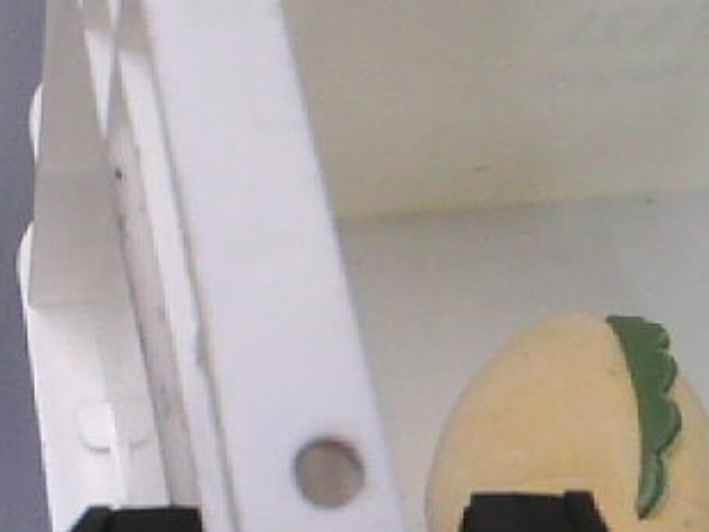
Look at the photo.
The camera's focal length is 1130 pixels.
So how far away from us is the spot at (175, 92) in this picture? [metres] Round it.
0.11 m
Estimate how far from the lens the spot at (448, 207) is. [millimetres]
376 mm
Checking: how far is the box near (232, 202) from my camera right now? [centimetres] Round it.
11 cm
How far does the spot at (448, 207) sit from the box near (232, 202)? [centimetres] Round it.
27 cm
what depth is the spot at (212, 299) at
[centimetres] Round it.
10 cm
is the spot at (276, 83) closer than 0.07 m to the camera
No
